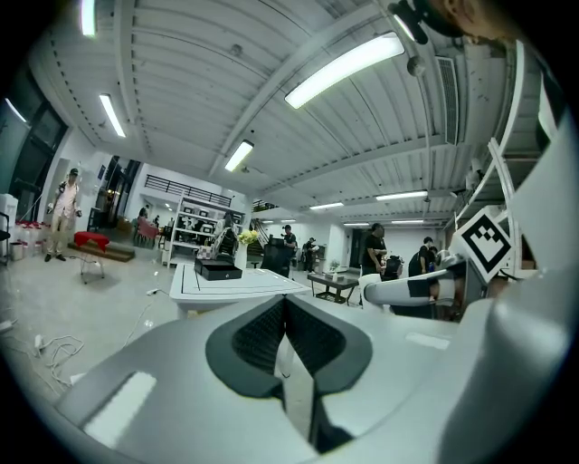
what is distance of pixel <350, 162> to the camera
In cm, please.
The depth is 238.4 cm.
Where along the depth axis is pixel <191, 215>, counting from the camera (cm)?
315.1 cm, roughly.
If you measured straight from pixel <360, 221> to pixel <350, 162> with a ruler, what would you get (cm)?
About 353.3 cm apart.
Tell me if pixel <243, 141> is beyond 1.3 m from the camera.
Yep.
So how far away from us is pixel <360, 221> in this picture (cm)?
Somewhere near 524.5 cm.
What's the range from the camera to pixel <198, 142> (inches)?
Around 94.3 in.
